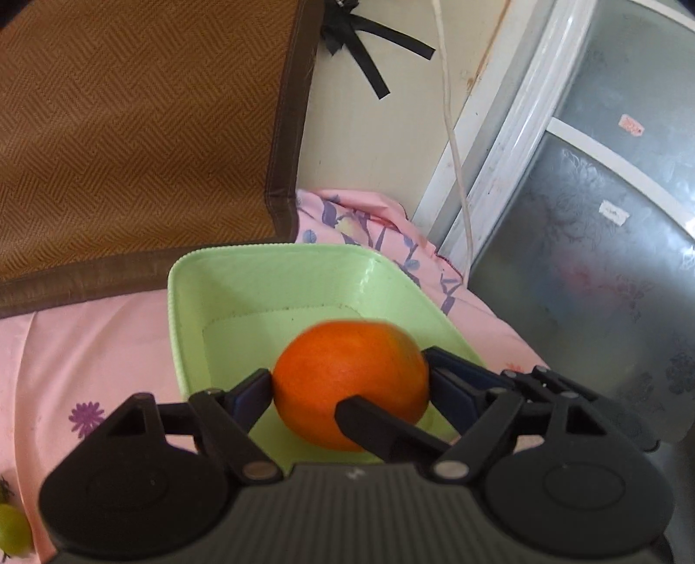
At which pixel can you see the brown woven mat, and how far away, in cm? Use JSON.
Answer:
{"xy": [139, 130], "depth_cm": 20.3}

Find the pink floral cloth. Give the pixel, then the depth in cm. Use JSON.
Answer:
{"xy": [87, 347], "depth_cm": 16.1}

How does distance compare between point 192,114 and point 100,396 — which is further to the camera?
point 192,114

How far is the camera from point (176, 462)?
57 millimetres

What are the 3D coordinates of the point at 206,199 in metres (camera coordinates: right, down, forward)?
(-0.149, -0.099, 0.287)

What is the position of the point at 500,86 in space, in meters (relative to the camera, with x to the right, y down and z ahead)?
(0.207, -0.305, 0.356)

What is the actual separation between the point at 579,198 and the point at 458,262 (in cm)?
21.0

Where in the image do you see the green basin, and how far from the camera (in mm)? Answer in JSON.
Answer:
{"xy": [304, 277], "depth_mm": 254}

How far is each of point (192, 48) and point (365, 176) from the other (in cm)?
28.1

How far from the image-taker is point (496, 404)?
84 millimetres

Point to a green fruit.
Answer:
[13,536]

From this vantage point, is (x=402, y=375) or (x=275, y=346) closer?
(x=402, y=375)

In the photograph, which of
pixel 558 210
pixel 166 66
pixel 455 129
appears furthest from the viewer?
pixel 455 129

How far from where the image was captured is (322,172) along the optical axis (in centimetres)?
37.4

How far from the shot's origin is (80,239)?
21.1 centimetres

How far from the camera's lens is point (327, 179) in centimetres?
38.5

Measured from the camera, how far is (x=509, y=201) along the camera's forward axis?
408 millimetres

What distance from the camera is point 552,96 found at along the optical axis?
306 millimetres

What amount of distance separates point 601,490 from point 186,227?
0.332 metres

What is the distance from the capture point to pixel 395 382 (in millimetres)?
119

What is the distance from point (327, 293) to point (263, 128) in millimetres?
172
